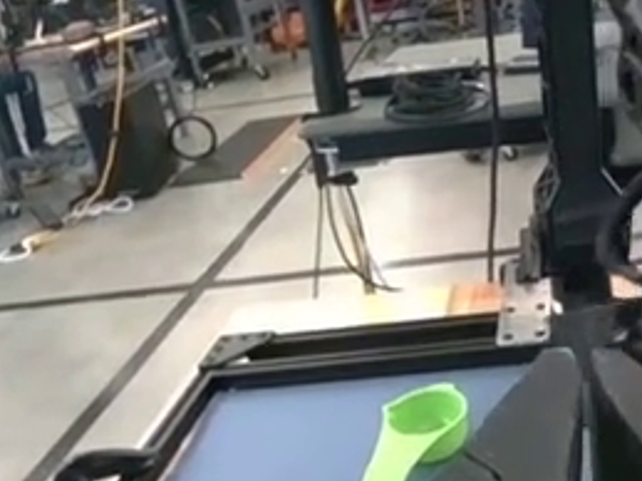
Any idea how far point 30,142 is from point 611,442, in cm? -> 541.7 cm
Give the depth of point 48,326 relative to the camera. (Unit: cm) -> 341.7 cm
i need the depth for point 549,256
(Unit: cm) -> 69.5 cm
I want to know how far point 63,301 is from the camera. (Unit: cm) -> 360.6 cm
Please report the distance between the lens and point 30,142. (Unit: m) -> 5.201 m
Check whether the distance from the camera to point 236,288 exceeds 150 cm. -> yes
